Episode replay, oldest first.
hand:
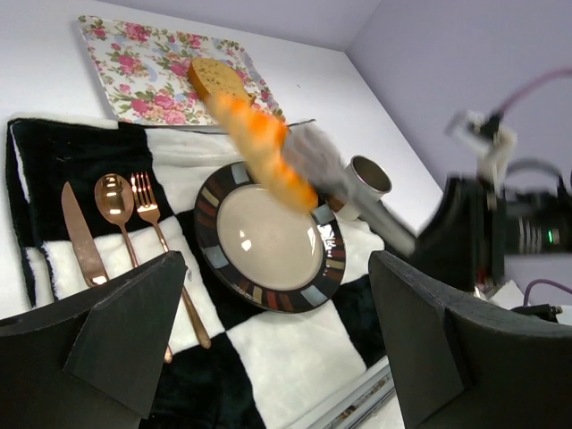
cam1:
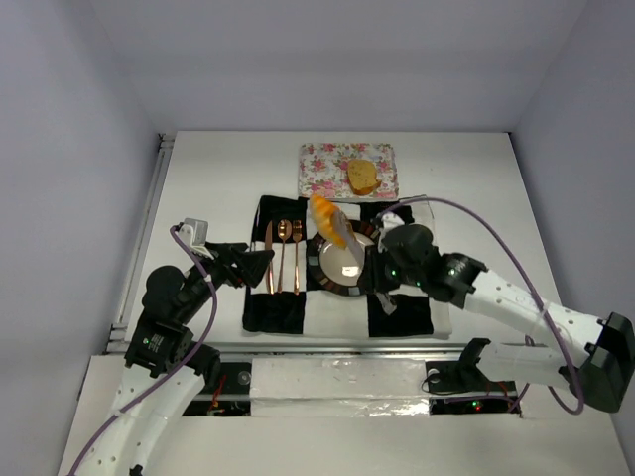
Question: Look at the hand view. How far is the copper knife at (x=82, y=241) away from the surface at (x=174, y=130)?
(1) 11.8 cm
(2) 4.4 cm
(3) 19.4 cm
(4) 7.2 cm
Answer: (3) 19.4 cm

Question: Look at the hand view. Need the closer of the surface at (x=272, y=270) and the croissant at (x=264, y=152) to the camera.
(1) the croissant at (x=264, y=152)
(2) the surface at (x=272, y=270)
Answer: (1) the croissant at (x=264, y=152)

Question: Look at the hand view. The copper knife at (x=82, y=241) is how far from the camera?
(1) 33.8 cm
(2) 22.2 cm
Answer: (1) 33.8 cm

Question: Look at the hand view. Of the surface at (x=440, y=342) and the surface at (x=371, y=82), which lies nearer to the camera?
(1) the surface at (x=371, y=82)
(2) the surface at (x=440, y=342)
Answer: (2) the surface at (x=440, y=342)

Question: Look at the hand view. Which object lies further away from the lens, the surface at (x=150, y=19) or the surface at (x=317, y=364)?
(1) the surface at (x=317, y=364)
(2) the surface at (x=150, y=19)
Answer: (2) the surface at (x=150, y=19)

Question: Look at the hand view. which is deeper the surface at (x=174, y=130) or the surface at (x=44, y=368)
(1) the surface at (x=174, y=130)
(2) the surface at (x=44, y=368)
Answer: (1) the surface at (x=174, y=130)

